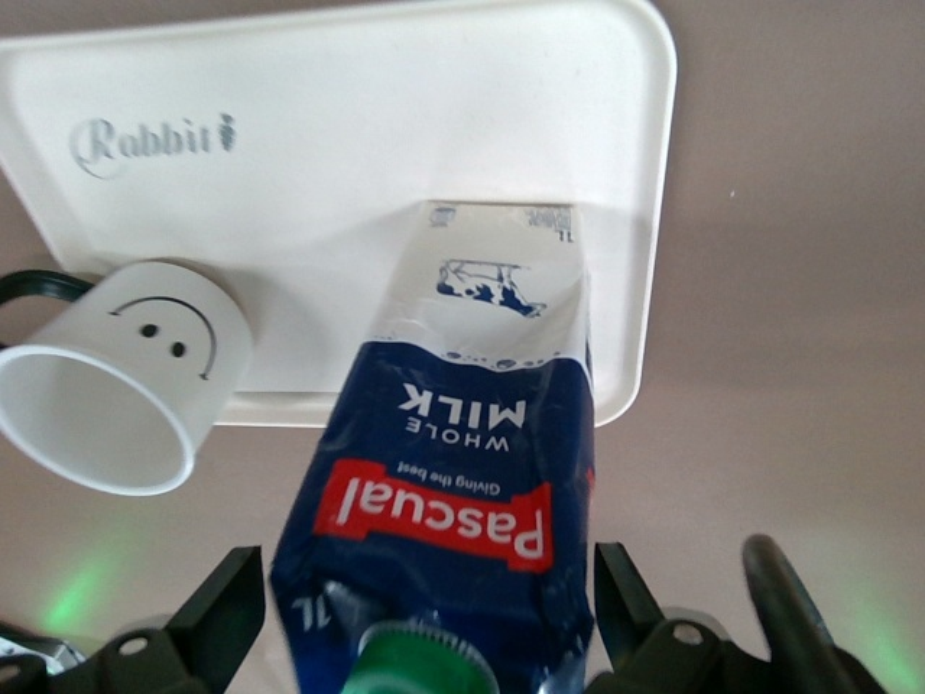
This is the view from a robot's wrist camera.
To line the gripper up with the tray at [363, 159] in its own frame, it must move 13.5 cm up.
The arm's lateral step to align the jaws with the tray at [363, 159] is 3.5 cm to the left.
